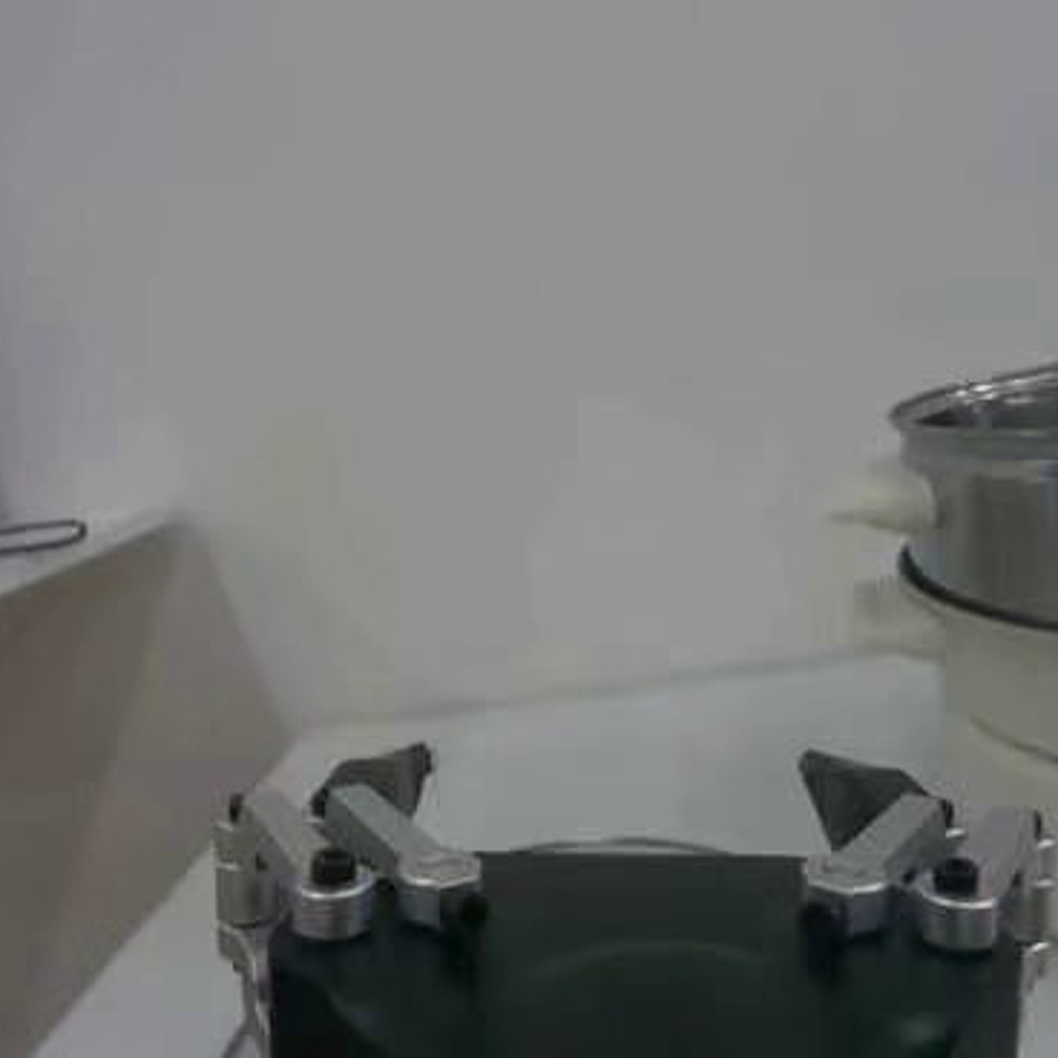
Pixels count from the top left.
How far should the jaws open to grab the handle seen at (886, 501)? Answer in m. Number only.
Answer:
0.036
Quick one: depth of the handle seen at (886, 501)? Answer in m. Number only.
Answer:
0.411
